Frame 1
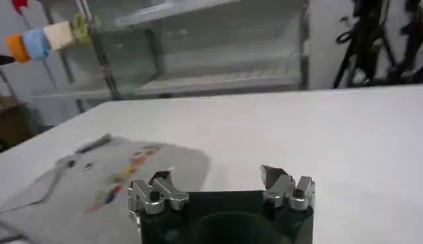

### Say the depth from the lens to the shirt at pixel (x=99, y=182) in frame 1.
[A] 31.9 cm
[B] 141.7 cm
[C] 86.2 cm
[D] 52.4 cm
A

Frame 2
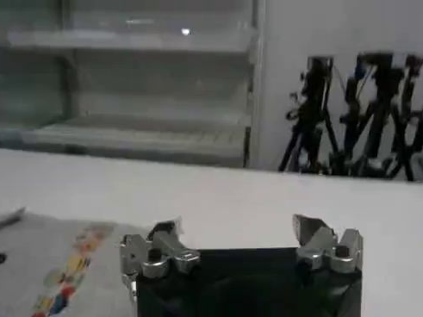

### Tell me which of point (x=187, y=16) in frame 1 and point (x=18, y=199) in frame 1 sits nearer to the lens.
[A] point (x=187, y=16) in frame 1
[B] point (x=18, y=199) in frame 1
B

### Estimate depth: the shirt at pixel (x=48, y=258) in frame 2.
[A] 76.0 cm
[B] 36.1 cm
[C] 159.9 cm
B

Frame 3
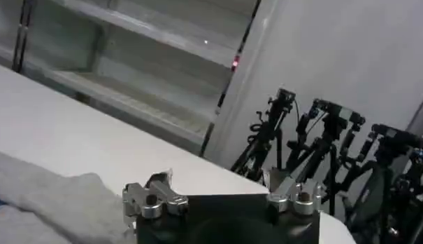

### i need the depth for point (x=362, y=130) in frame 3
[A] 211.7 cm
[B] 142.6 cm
B

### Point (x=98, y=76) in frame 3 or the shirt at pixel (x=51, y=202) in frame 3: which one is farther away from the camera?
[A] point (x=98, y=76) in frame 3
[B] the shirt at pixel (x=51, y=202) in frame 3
A

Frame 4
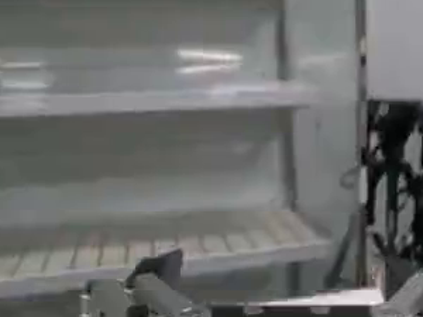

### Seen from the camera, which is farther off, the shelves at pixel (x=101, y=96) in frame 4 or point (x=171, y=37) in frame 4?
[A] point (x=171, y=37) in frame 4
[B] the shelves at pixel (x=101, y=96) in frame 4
A

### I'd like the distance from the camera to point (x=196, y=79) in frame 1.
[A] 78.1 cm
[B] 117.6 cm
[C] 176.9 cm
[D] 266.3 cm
B

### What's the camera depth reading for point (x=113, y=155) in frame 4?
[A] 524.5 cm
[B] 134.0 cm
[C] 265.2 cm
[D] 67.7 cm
B

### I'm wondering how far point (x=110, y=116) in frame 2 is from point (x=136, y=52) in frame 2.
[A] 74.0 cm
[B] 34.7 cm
B

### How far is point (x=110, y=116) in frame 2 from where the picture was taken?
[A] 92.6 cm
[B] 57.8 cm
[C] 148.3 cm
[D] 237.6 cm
C

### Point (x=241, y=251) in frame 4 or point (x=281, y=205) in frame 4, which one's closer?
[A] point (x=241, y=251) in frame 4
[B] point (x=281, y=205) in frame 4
A

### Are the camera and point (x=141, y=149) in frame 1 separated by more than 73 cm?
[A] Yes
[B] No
B

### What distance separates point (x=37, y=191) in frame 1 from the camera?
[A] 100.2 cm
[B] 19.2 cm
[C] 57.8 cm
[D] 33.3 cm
D

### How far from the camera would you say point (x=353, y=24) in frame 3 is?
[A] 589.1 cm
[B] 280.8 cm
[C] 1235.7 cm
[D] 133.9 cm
D

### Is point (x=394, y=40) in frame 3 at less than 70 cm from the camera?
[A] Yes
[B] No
B

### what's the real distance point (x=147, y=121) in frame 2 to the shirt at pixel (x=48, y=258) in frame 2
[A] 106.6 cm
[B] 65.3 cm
A

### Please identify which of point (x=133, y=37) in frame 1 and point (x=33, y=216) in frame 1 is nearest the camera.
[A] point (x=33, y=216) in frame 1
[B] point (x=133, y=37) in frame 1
A

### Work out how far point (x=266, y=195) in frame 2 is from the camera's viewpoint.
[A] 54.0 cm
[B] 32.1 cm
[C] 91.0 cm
A

